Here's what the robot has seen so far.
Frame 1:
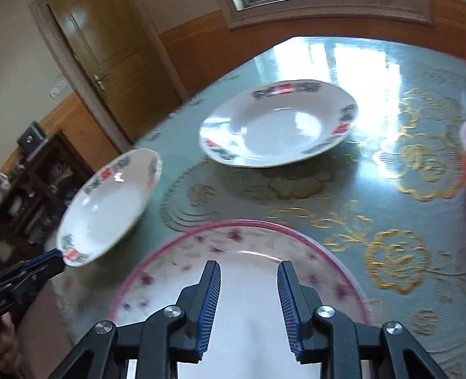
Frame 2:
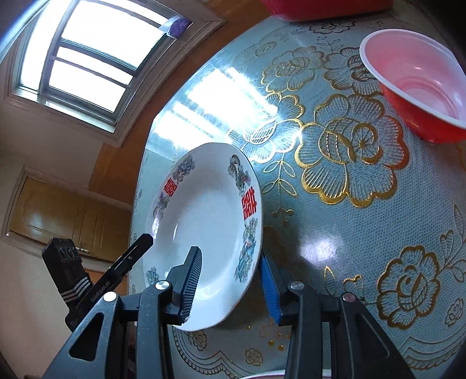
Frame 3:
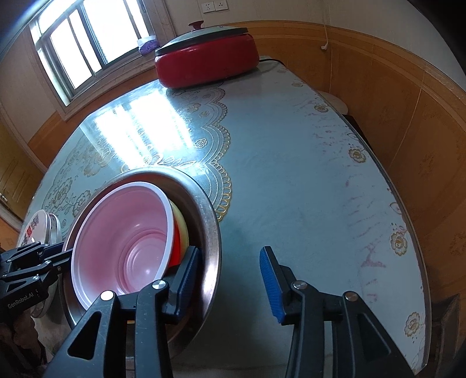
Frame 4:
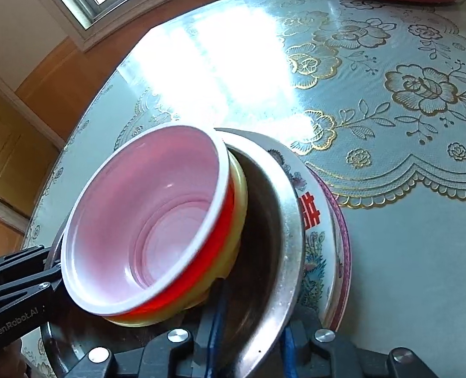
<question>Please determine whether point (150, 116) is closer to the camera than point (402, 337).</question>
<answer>no</answer>
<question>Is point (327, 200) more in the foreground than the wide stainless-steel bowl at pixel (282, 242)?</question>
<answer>no</answer>
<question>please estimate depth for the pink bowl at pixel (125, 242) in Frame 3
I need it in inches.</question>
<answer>Estimated at 6 in.</answer>
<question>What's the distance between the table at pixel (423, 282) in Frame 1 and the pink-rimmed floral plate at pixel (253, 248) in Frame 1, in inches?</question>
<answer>Best guess: 6 in.</answer>
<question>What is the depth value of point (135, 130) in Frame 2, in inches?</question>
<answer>I'd estimate 52 in.</answer>
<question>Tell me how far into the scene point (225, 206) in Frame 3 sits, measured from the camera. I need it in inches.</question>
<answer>7 in, roughly.</answer>
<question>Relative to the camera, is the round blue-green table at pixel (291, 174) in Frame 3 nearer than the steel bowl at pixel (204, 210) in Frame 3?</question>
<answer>no</answer>
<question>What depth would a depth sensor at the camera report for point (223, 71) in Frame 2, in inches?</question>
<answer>Its depth is about 13 in.</answer>
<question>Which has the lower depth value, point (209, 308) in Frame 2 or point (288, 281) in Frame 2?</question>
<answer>Point (288, 281) in Frame 2 is closest.</answer>
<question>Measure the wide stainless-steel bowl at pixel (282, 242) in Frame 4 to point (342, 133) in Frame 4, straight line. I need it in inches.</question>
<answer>I'd say 6 in.</answer>
